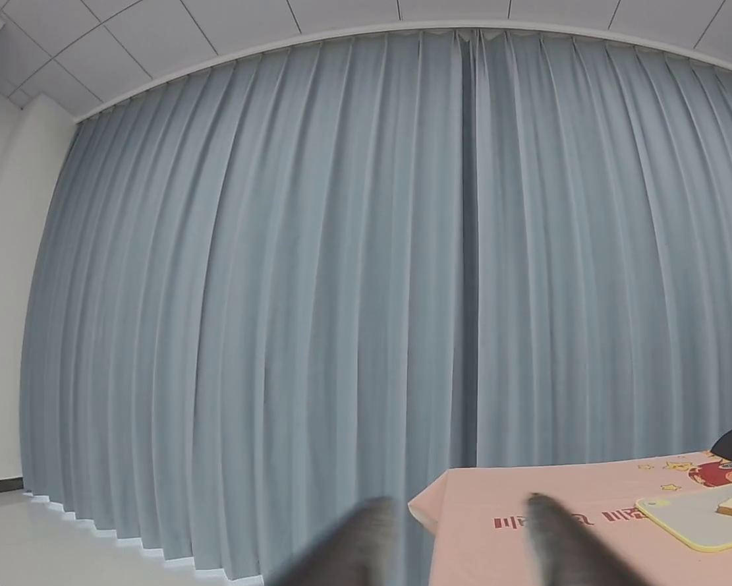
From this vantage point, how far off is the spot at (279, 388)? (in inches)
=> roughly 55.3 inches
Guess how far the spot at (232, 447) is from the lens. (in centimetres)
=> roughly 138.7 centimetres
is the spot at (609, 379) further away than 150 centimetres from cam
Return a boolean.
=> false
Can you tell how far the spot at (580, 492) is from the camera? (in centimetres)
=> roughly 46.0 centimetres
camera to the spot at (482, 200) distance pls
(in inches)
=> roughly 52.7 inches
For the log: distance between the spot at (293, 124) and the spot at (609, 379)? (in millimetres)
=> roughly 1895 millimetres
